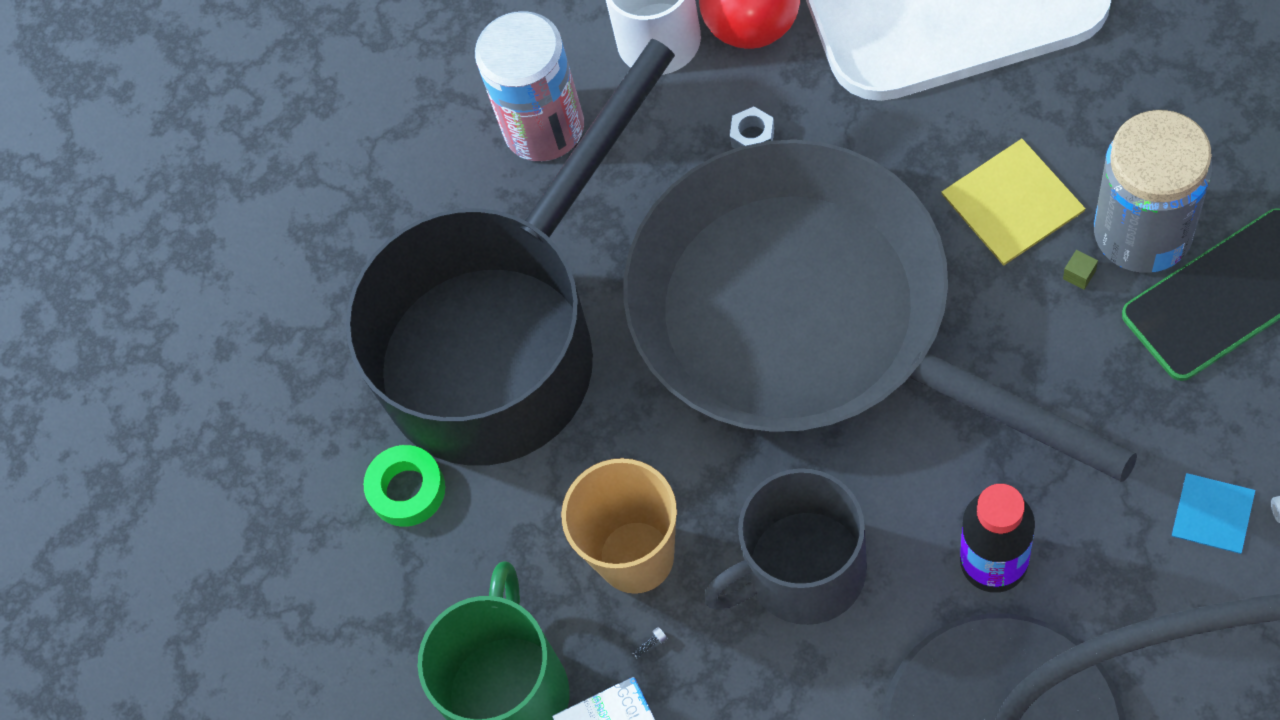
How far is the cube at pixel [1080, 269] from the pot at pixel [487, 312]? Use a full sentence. The segment joining the cube at pixel [1080, 269] and the pot at pixel [487, 312] has a length of 1.5 feet.
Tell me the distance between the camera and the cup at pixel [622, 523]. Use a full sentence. The distance from the camera to the cup at pixel [622, 523] is 4.8 feet.
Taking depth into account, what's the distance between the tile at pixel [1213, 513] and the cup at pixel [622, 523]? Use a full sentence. The distance of the tile at pixel [1213, 513] from the cup at pixel [622, 523] is about 1.4 feet.
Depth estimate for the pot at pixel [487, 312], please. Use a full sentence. Along the camera's viewing axis, the pot at pixel [487, 312] is 5.1 feet out.
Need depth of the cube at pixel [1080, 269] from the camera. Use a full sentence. Measured from the camera, the cube at pixel [1080, 269] is 4.9 feet away.
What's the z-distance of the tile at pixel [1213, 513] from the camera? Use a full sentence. From the viewpoint of this photo, the tile at pixel [1213, 513] is 4.6 feet away.
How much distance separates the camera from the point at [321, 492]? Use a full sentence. The point at [321, 492] is at a depth of 4.9 feet.
